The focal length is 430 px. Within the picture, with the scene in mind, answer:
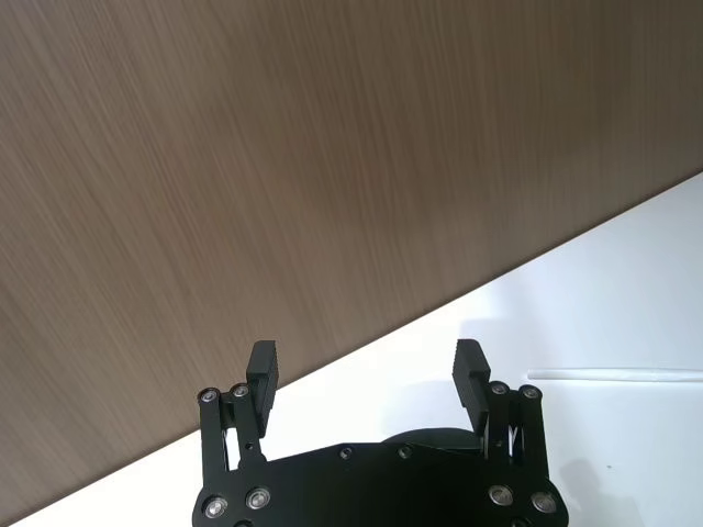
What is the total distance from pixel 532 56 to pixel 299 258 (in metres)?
0.305

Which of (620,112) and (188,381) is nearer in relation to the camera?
(188,381)

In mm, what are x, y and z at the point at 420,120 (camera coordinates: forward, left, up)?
(397, -64, 134)

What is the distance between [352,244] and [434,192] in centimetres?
9.9

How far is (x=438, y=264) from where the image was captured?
0.456m

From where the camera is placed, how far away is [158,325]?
1.166 feet

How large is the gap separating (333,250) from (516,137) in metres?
0.228

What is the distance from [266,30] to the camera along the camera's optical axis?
1.056 ft

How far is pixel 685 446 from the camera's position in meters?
0.264

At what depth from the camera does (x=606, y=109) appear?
0.487 metres

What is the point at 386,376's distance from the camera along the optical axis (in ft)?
1.296

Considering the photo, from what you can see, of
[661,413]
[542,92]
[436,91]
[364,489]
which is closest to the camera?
[364,489]

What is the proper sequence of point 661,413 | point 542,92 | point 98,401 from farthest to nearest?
1. point 542,92
2. point 98,401
3. point 661,413

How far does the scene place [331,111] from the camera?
0.361m

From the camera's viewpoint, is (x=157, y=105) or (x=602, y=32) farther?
(x=602, y=32)

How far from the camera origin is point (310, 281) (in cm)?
40.1

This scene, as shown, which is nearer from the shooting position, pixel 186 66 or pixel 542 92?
pixel 186 66

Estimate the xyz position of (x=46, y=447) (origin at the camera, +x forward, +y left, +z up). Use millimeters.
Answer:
(347, 246, -147)

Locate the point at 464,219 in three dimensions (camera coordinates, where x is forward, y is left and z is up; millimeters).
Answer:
(452, -119, 49)

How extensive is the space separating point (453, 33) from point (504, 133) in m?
0.113

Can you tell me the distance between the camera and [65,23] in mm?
274

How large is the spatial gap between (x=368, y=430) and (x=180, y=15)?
33.5cm

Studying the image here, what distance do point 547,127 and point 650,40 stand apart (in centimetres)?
16.6
